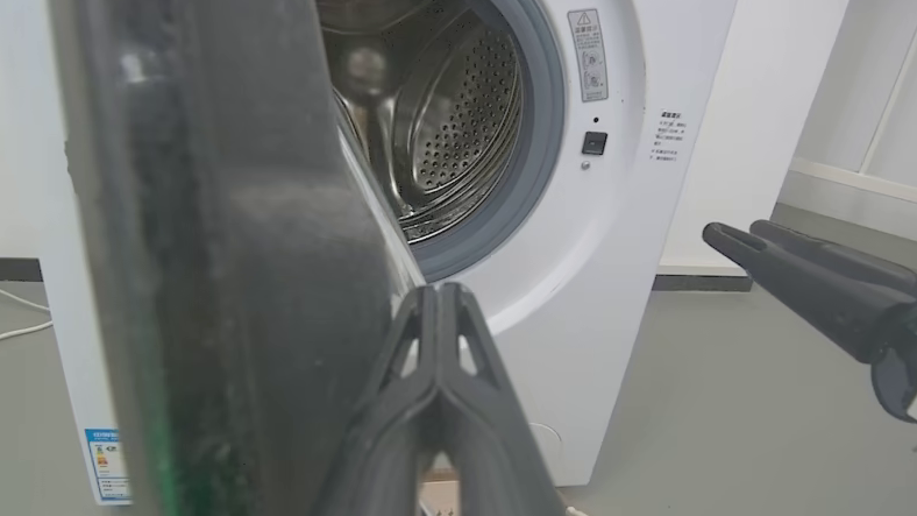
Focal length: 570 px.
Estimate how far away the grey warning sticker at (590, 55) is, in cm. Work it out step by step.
True size: about 8.3 cm
Edge pixels: (582, 9), (598, 101)
Size in the image = sqrt((598 - 582)^2 + (101 - 9)^2) = 93 px
Depth = focal length * true size / size in the image = 570 * 8.3 / 93 = 50.9 cm
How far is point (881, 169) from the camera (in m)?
1.60
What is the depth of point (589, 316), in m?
0.63
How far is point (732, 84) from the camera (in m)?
1.15
